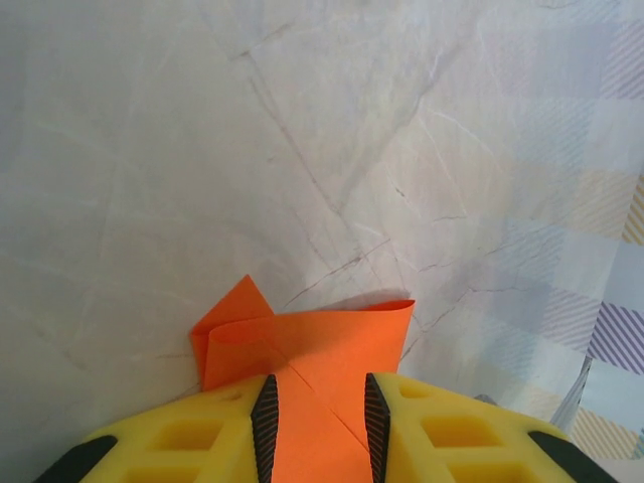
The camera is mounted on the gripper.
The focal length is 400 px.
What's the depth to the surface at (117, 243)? 6.1cm
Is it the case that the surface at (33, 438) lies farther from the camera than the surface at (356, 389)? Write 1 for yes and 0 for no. 0
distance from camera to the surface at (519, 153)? 16.9cm
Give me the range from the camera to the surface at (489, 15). 12.2cm
